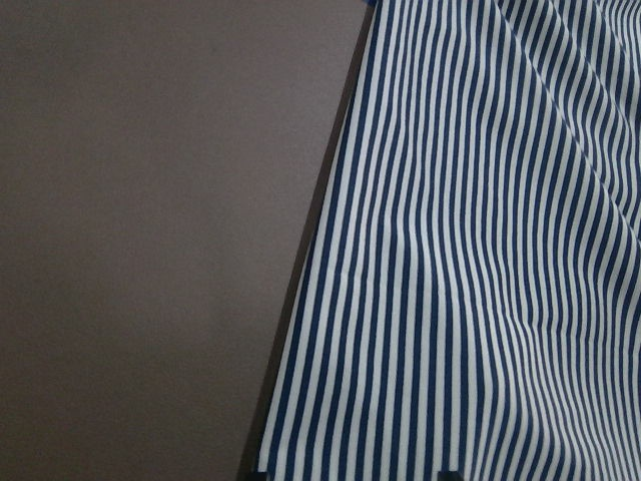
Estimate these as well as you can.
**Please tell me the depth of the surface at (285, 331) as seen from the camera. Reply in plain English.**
The distance from the camera to the surface at (285, 331) is 17.7 centimetres.

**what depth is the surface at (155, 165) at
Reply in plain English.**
From the lens, the surface at (155, 165) is about 17.4 centimetres away.

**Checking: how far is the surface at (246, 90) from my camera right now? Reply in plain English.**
The depth of the surface at (246, 90) is 19.5 centimetres.

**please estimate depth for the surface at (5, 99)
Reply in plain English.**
From the viewpoint of this photo, the surface at (5, 99) is 16.0 centimetres away.

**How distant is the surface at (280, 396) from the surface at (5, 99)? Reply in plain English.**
The distance from the surface at (5, 99) to the surface at (280, 396) is 14.2 centimetres.

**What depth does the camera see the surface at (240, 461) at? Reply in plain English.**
The picture puts the surface at (240, 461) at a depth of 16.2 centimetres.

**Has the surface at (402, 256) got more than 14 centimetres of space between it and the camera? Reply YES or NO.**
YES

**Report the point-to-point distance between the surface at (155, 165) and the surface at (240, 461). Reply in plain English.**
Straight-line distance, the surface at (155, 165) to the surface at (240, 461): 11.1 centimetres.

